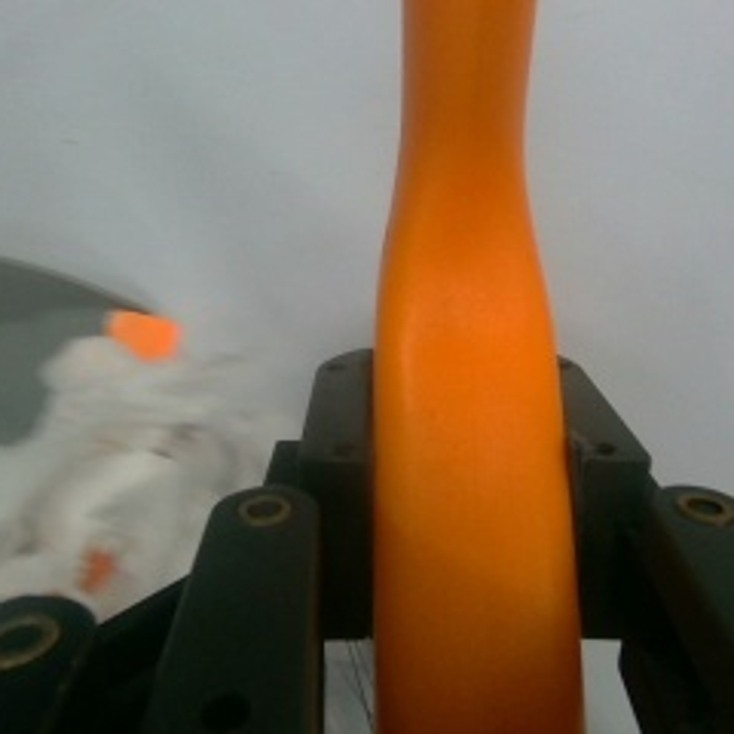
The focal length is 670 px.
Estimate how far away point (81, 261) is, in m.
0.188
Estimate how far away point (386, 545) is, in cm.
7.6
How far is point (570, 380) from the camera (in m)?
0.096
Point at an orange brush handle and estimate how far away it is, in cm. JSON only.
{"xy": [478, 597], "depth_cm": 7.2}
